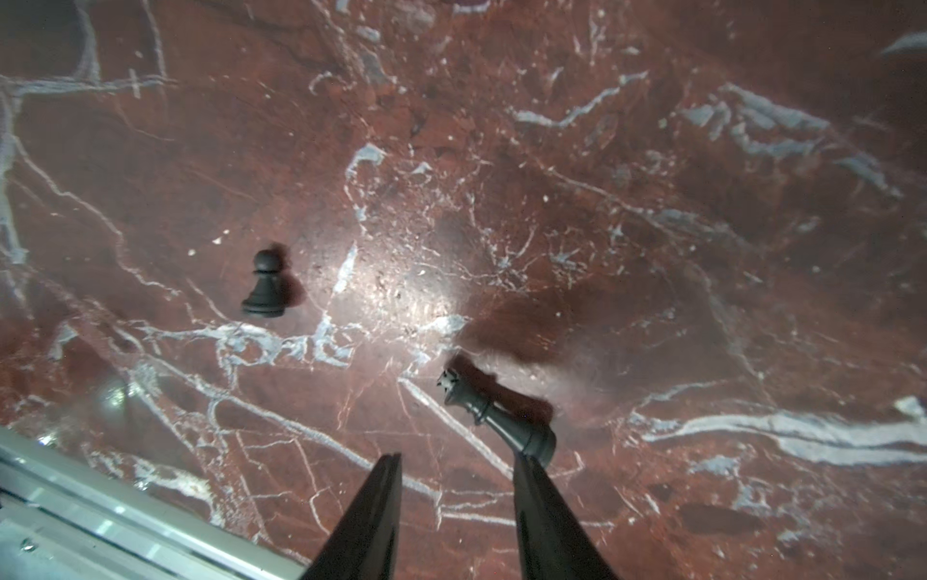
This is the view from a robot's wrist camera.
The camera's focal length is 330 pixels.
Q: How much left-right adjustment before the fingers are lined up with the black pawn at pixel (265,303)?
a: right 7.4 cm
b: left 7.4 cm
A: b: left 7.4 cm
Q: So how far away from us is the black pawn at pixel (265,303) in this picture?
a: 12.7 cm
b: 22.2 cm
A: a: 12.7 cm
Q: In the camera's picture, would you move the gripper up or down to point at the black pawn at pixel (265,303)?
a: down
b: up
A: b: up
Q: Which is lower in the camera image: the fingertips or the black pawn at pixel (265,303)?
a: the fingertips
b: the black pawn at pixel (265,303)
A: a: the fingertips
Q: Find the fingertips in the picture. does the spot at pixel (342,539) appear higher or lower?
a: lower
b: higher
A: a: lower
